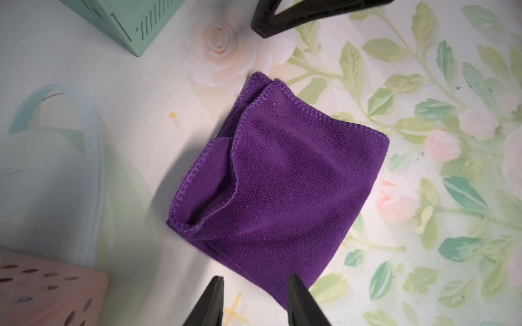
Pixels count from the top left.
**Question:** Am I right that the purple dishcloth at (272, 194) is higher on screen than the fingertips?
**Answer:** yes

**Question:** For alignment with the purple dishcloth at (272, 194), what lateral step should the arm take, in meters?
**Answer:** 0.014 right

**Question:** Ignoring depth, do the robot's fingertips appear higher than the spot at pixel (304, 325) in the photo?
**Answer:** yes

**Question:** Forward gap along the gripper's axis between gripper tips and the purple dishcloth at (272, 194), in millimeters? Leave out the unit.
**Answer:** 71

